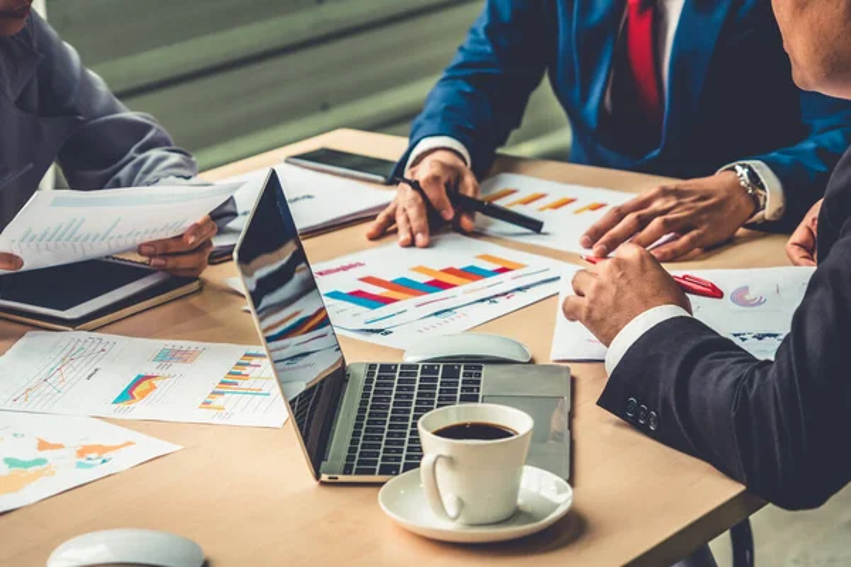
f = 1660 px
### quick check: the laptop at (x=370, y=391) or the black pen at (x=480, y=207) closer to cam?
laptop

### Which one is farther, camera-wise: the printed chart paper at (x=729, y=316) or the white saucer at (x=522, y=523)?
printed chart paper

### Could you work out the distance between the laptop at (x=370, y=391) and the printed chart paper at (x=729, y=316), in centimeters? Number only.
34

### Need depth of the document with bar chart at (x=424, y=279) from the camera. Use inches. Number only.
65

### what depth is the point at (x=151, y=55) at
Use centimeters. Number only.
258

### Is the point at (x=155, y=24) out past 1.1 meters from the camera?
Yes.

